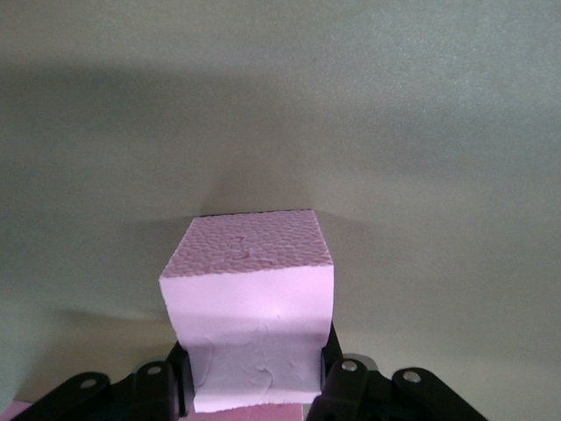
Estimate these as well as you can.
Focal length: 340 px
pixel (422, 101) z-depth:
0.151 m
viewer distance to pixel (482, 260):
0.180 m
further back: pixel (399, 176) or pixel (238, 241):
pixel (399, 176)
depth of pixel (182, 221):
0.171 m
